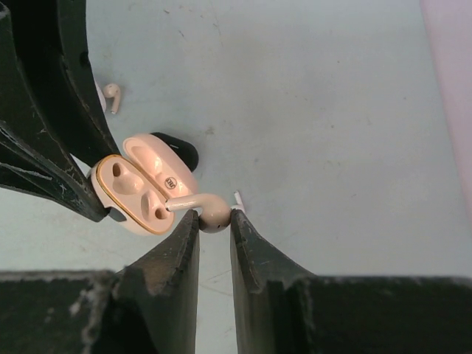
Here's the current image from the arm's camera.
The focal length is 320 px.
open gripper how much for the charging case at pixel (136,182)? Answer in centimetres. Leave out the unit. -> 4.2
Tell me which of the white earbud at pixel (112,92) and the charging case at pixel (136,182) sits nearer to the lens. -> charging case
